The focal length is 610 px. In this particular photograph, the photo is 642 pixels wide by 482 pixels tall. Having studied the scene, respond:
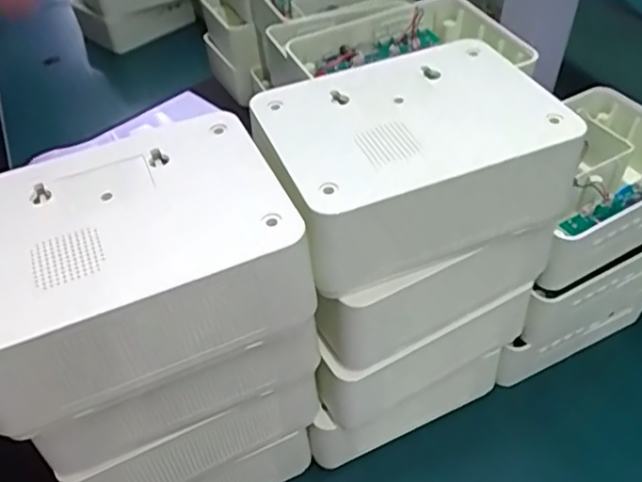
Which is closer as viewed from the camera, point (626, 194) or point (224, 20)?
point (626, 194)

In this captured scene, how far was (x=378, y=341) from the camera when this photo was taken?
31.5 cm

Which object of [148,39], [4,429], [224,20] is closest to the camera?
[4,429]

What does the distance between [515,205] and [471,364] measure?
0.14 meters

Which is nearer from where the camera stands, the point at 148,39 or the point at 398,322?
the point at 398,322

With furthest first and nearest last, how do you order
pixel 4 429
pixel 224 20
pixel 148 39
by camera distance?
1. pixel 148 39
2. pixel 224 20
3. pixel 4 429

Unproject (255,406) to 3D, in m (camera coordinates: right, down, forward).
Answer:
(-0.034, 0.086, 0.317)

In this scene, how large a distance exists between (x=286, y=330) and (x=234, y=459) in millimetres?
123

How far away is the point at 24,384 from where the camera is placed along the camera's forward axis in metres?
0.22

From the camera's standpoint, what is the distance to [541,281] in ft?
1.22

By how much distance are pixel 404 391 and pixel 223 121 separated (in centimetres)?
19.3

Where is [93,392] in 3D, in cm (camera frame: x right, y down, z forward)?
(-9.0, 6.0, 24.1)

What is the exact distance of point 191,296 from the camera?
0.23m

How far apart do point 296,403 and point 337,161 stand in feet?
0.47

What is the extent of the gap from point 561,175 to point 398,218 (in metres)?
0.09

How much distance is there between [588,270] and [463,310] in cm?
10.1

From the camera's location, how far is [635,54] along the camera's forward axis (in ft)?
2.70

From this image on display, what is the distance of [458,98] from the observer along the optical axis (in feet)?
1.02

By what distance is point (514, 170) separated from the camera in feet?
0.90

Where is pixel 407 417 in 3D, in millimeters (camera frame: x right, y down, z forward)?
(57, 116, 400)

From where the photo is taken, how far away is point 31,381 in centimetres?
22.4

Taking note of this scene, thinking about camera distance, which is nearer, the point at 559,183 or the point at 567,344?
the point at 559,183

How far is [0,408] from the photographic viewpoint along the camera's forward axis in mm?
227
